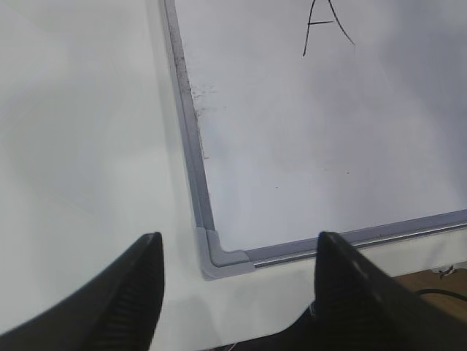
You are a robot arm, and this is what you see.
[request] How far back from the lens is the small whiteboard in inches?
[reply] around 15.0 inches
